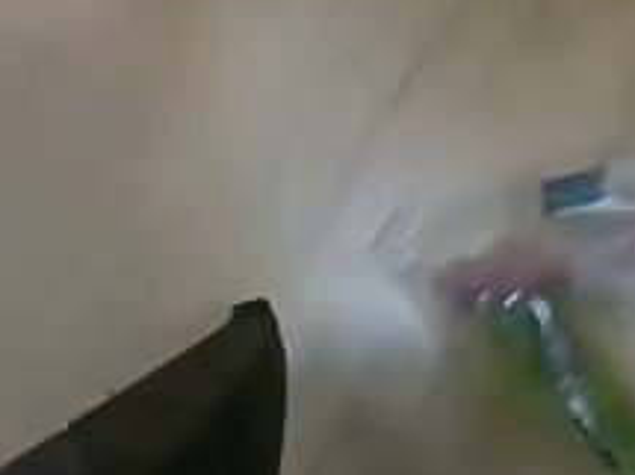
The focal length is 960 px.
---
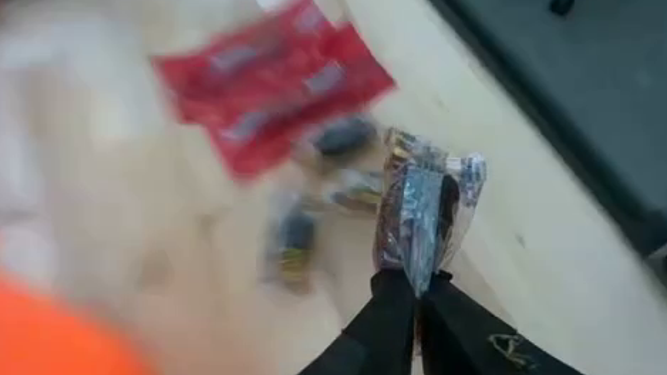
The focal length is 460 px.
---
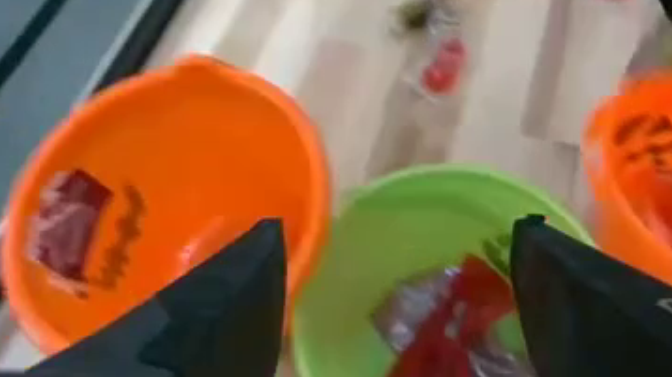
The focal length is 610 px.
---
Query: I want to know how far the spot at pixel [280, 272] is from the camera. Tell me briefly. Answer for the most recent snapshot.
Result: 98 mm or so.
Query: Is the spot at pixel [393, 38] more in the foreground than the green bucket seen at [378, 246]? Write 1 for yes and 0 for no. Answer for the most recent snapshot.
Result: 0
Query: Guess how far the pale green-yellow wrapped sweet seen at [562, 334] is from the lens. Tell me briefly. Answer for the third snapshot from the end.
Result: 125 mm or so.
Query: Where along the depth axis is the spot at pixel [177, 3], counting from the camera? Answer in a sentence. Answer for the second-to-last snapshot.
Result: It's roughly 351 mm from the lens.
